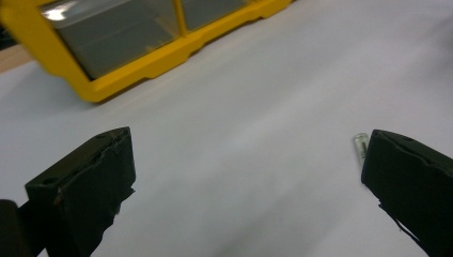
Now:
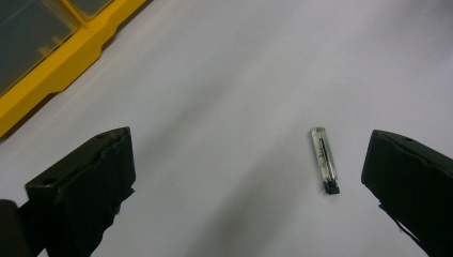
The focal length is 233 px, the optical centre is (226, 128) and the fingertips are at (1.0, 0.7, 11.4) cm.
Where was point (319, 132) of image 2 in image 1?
[362, 137]
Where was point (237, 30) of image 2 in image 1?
[297, 59]
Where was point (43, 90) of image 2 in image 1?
[140, 74]
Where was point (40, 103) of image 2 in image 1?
[135, 82]
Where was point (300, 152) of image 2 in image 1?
[344, 154]
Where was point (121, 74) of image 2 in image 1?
[200, 75]
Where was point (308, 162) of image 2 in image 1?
[351, 162]
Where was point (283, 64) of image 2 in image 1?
[333, 87]
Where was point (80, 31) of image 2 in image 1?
[179, 39]
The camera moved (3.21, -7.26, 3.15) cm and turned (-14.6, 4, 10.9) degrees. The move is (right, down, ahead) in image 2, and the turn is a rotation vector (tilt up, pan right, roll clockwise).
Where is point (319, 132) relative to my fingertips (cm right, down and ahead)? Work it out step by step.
Match in image 1: (362, 137)
Lens distortion: small
Without the rotation = (362, 137) rotated by (14.6, -4, -10.9) degrees = (339, 53)
Parallax in y = 53 - 132 = -79 px
Pixels from centre = 53 - 128 = -75 px
Depth = (focal length · move down - pixels from centre · move ahead) / parallax = (233 · (-7.26) - (-75) · 3.15) / (-79) = (-1691.58 - (-236.25)) / (-79) = -1455.33 / (-79) = 18.4 cm
Right of the camera = (x - centre x) · depth / focal length = (319 - 226) · 18.4 / 233 = 7.3 cm
Down from the camera = (y - centre y) · depth / focal length = (132 - 128) · 18.4 / 233 = 0.3 cm
Offset = (right, down, depth) - fingertips = (7.3, 0.3, 18.4) - (1.0, 0.7, 11.4) = (6.3, -0.4, 7.0) cm
Would the fingertips close on that exact spot? no
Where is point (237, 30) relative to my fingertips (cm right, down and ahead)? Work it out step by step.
Match in image 1: (297, 59)
Lens distortion: small
Without the rotation = (297, 59) rotated by (14.6, -4, -10.9) degrees = (266, -23)
Parallax in y = -23 - 30 = -53 px
Pixels from centre = -23 - 128 = -151 px
Depth = (focal length · move down - pixels from centre · move ahead) / parallax = (233 · (-7.26) - (-151) · 3.15) / (-53) = (-1691.58 - (-475.65)) / (-53) = -1215.93 / (-53) = 22.9 cm
Right of the camera = (x - centre x) · depth / focal length = (237 - 226) · 22.9 / 233 = 1.1 cm
Down from the camera = (y - centre y) · depth / focal length = (30 - 128) · 22.9 / 233 = -9.6 cm
Offset = (right, down, depth) - fingertips = (1.1, -9.6, 22.9) - (1.0, 0.7, 11.4) = (0.1, -10.3, 11.5) cm
Would the fingertips close on that exact spot? no
